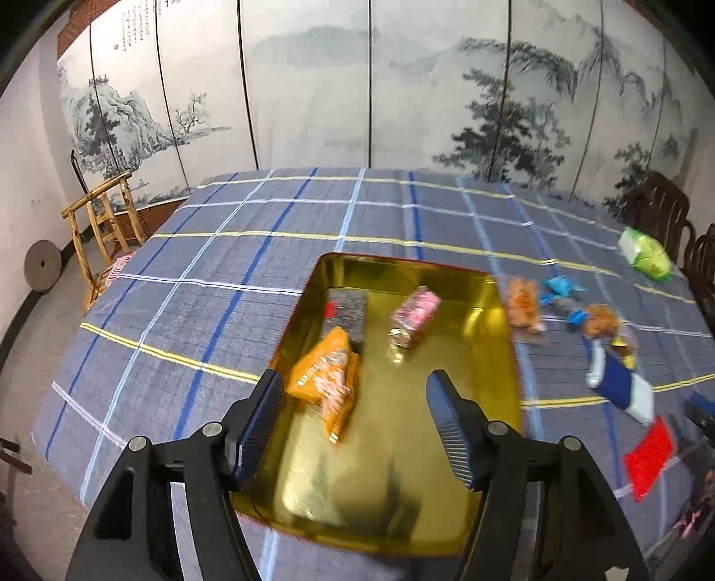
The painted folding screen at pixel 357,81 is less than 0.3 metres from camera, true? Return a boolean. false
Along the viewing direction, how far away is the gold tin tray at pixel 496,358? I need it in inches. 8.4 inches
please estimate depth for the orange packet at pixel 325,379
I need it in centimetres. 19.0 centimetres
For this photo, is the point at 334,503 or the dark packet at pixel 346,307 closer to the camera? the point at 334,503
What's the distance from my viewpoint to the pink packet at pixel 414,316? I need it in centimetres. 23.1 centimetres
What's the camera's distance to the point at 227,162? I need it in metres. 1.060 metres
